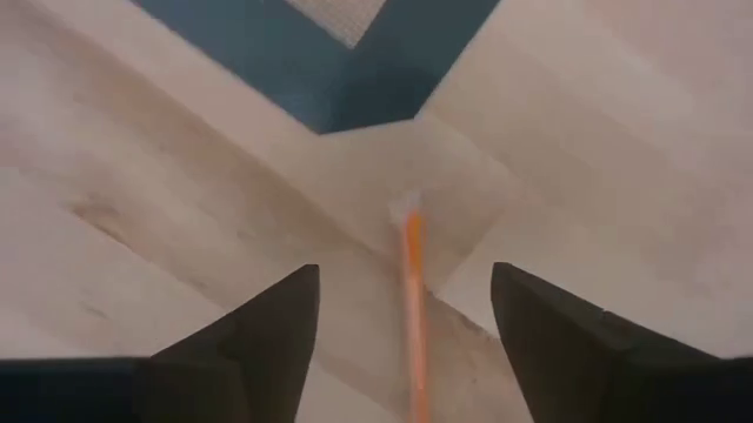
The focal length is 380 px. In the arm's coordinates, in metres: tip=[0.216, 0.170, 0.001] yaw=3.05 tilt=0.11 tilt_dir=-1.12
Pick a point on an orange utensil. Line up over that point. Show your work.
Orange utensil: pixel (413, 308)
Spot straight below the gripper: (408, 254)
Gap right in the picture ~ 0.002 m
Gap up in the picture ~ -0.021 m
Picture right, in the arm's axes = (cos(yaw), sin(yaw)) = (cos(3.05), sin(3.05)) = (-0.996, 0.091)
Picture up, in the arm's axes = (-sin(yaw), cos(yaw)) = (-0.091, -0.996)
Move = gap right * picture right + gap up * picture up = 0.002 * (-0.996, 0.091) + (-0.021) * (-0.091, -0.996) = (0.000, 0.021) m
Target = tip + move = (0.216, 0.170) + (0.000, 0.021) = (0.216, 0.191) m
Length of the move = sqrt(0.000**2 + 0.021**2) = 0.021 m
Lined up before the move (within 0.02 m)? 0.021 >= 0.02, so no
